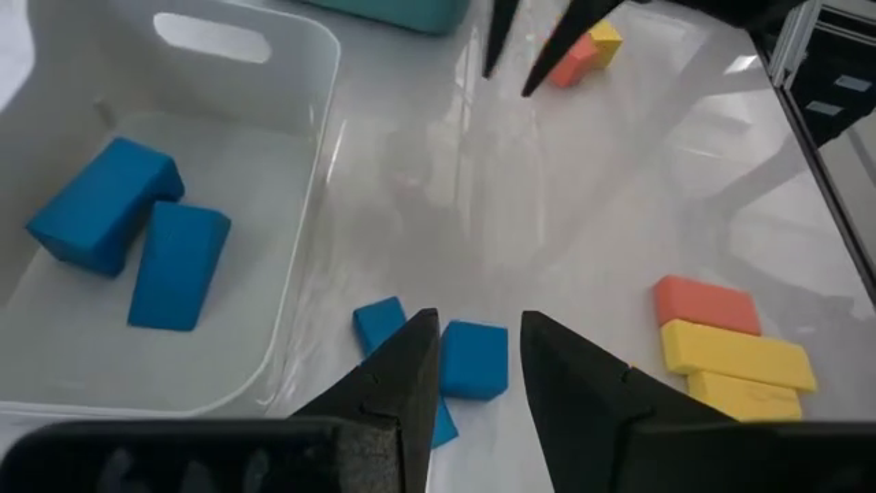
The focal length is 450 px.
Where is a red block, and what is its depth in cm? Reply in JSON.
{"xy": [704, 303], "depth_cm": 28.8}
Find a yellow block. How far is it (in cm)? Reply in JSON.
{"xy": [704, 348], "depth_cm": 27.5}
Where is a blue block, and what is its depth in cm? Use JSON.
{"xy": [86, 226], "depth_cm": 20.0}
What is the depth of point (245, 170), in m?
0.28
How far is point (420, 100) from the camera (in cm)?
34.9
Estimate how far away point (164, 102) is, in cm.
27.2
